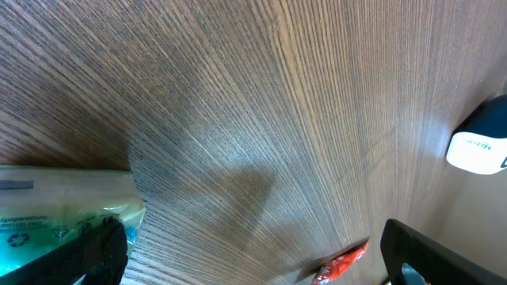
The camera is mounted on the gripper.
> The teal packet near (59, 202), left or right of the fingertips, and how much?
Something like 61 mm to the left.
